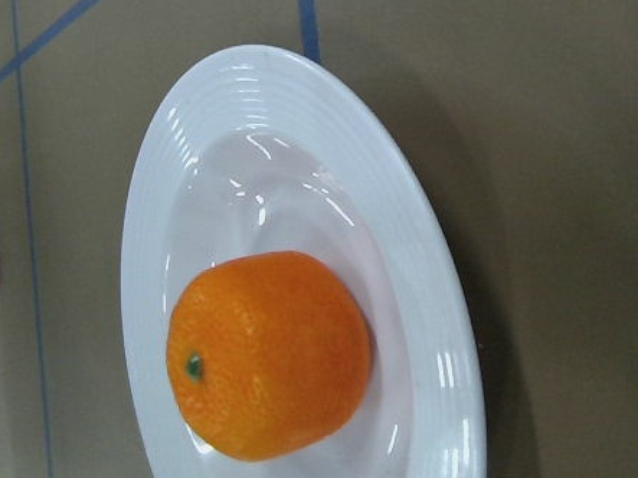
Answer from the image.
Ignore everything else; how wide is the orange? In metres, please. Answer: 0.069 m.
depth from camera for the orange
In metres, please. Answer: 0.206 m.
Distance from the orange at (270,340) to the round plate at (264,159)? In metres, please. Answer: 0.079 m.
